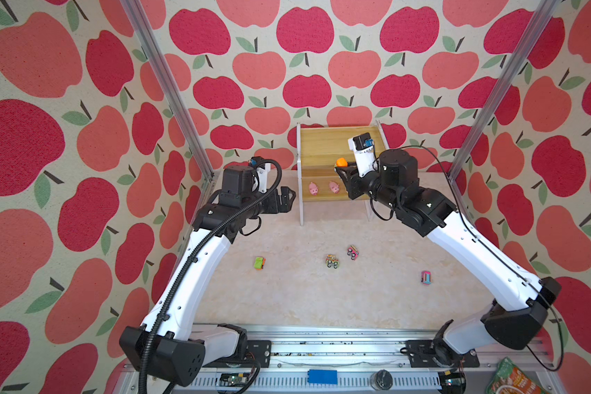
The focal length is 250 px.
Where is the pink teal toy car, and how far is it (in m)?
(426, 278), 0.875 m
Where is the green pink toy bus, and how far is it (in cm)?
(331, 261), 91.5 cm
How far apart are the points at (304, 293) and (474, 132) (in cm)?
94.0
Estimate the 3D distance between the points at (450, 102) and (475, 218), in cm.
50.3
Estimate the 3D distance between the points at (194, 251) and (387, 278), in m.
0.69
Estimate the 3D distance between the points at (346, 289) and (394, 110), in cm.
71.5
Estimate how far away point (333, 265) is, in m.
0.92
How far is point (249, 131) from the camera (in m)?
1.10
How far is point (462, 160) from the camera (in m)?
1.18
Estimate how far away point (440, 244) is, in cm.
48.1
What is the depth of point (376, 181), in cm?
55.8
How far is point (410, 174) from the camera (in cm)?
47.8
